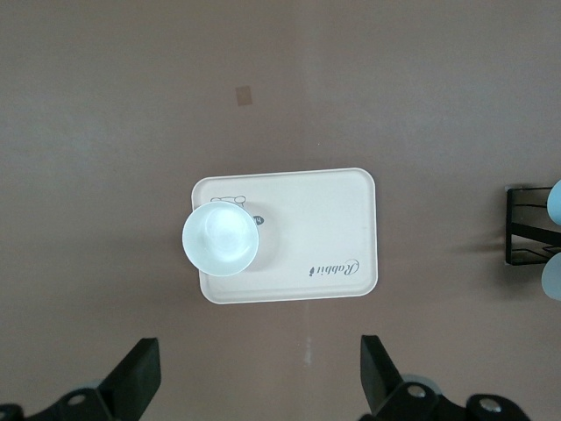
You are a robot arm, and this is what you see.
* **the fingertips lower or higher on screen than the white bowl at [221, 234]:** lower
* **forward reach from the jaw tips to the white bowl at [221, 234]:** 40.5 cm
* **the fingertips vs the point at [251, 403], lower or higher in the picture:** higher
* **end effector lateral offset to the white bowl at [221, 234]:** left 9.4 cm
